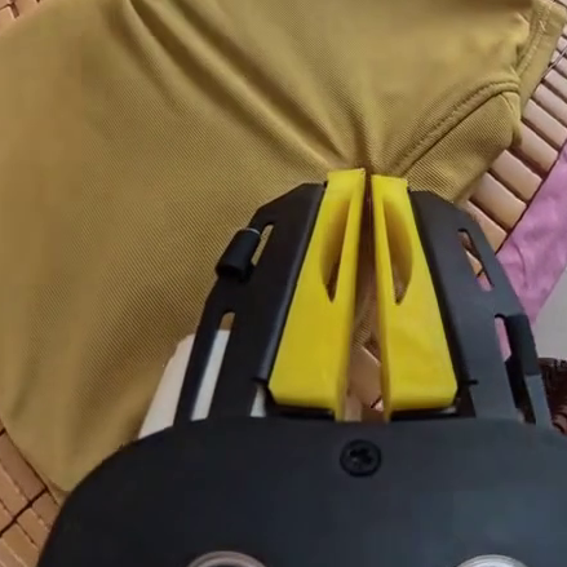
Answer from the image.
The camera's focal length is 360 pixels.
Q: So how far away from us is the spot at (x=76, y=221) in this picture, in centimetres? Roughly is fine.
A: 20
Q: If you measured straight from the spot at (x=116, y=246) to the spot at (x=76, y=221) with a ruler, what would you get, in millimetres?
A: 32
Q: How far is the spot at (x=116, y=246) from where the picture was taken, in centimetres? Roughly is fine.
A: 19
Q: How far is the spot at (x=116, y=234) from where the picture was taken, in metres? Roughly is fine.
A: 0.19
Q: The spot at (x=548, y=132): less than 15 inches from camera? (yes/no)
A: Yes
